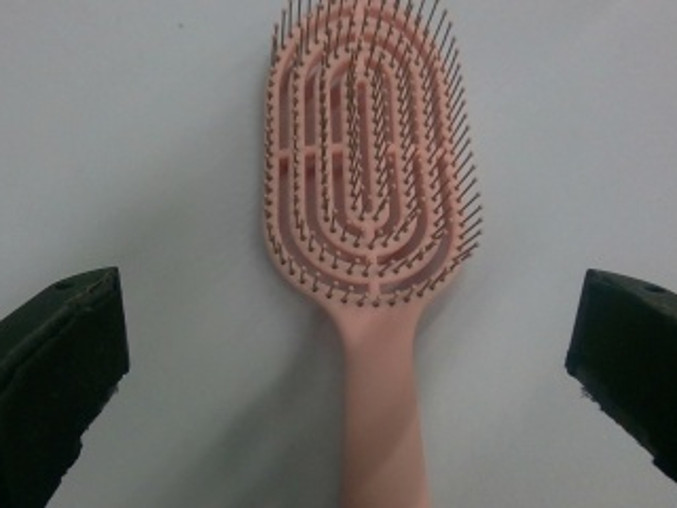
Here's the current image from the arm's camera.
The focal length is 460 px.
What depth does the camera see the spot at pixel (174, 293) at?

~6.4 inches.

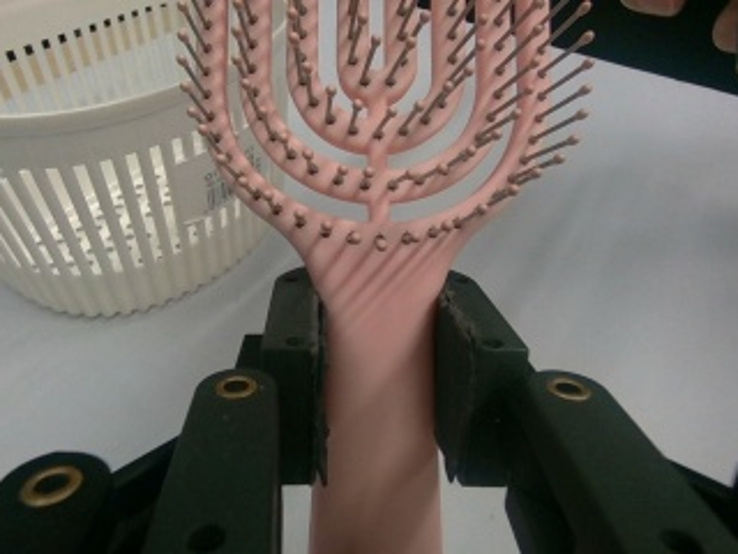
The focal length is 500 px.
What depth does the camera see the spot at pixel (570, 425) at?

~2.5 inches.

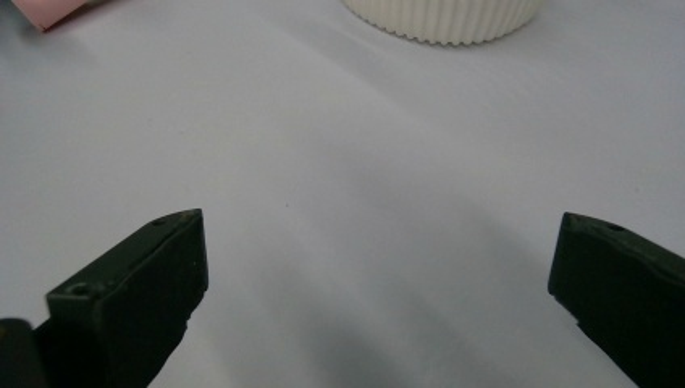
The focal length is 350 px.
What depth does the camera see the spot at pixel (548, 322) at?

~5.0 inches.

